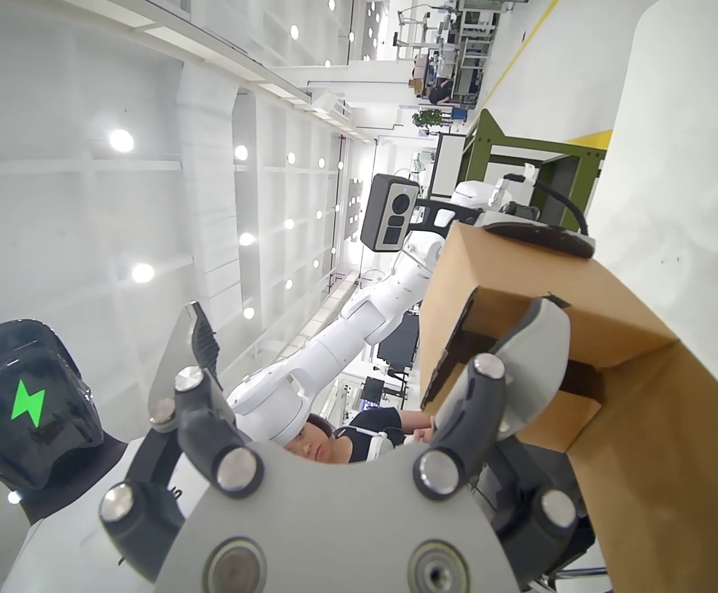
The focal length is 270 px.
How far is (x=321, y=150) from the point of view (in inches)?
238.92

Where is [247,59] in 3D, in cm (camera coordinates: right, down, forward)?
(-141.3, -303.1, 352.0)

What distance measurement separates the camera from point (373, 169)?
630.1 cm

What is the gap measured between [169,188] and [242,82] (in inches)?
78.05

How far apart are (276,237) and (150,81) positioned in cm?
287.6

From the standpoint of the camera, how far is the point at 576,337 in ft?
0.321

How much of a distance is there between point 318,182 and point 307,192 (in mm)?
472

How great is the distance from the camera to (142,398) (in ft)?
12.088

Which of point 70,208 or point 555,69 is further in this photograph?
point 70,208

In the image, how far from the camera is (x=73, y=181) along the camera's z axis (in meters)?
2.782

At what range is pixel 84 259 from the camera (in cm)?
297.3

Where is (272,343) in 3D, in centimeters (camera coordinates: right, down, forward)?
(-165.7, 131.3, 564.2)

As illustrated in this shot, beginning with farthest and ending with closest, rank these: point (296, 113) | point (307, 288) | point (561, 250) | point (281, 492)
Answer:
1. point (307, 288)
2. point (296, 113)
3. point (561, 250)
4. point (281, 492)

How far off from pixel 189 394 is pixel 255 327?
5.462 meters

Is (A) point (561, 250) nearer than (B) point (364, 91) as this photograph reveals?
Yes

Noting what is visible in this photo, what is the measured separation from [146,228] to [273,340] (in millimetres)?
3093

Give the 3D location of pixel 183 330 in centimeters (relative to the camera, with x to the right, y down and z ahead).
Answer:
(-6.2, 1.8, 9.8)

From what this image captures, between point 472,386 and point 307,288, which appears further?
point 307,288

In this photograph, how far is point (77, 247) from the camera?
2902mm

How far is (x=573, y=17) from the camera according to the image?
142.9 cm

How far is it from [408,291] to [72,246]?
4.090 m

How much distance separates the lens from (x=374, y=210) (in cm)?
24.1

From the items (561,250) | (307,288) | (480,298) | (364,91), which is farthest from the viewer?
(307,288)
